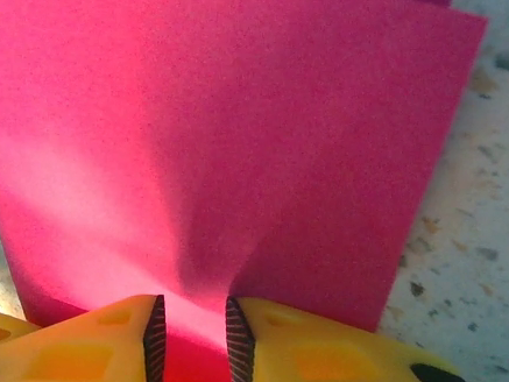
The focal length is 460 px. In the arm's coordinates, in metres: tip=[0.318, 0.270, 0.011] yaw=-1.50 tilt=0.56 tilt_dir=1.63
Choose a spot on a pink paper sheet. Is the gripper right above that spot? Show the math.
Pink paper sheet: at (198, 131)
Spot straight below the gripper: (203, 309)
Offset right in the image ≈ 0.000 m
Offset up in the image ≈ 0.042 m
Image right, in the arm's axes = (cos(yaw), sin(yaw)) = (cos(-1.50), sin(-1.50)) = (0.071, -0.997)
Image up, in the arm's axes = (-sin(yaw), cos(yaw)) = (0.997, 0.071)
Move = offset right × image right + offset up × image up = 0.000 × (0.071, -0.997) + 0.042 × (0.997, 0.071) = (0.042, 0.003) m
New position = tip + move = (0.318, 0.270) + (0.042, 0.003) = (0.360, 0.273) m
Length of the move = √(0.042² + 0.003²) = 0.042 m
Lined up (within 0.02 m)? 0.042 ≥ 0.02, so no
